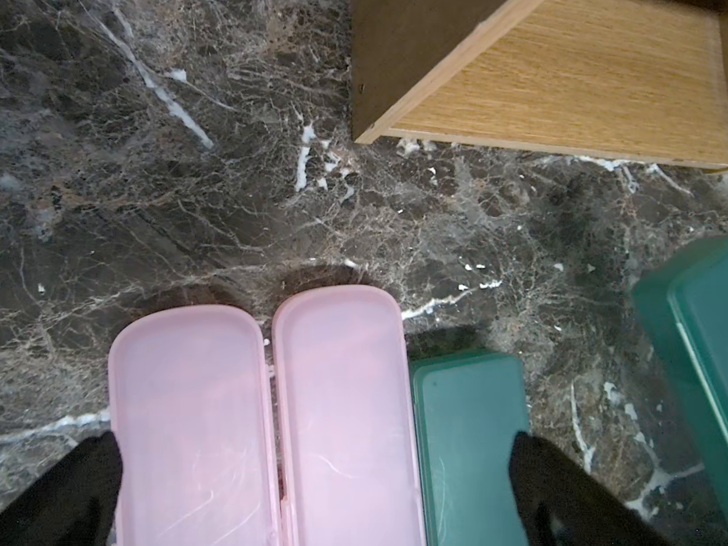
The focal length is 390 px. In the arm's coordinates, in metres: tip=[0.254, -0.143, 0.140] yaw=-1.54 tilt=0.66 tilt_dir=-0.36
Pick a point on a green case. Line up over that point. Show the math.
Green case: pixel (470, 393)
Going straight down, the gripper lands at: (261, 367)
Gap right in the picture ≈ 0.117 m
Gap up in the picture ≈ -0.018 m
Picture right, in the arm's axes = (cos(yaw), sin(yaw)) = (cos(-1.54), sin(-1.54)) = (0.031, -1.000)
Picture up, in the arm's axes = (-sin(yaw), cos(yaw)) = (1.000, 0.031)
Move = gap right * picture right + gap up * picture up = 0.117 * (0.031, -1.000) + (-0.018) * (1.000, 0.031) = (-0.014, -0.118) m
New position = tip + move = (0.254, -0.143) + (-0.014, -0.118) = (0.240, -0.261) m
Distance to move = sqrt((-0.014)^2 + (-0.118)^2) = 0.119 m
Lined up already (within 0.02 m)? 0.119 >= 0.02, so no
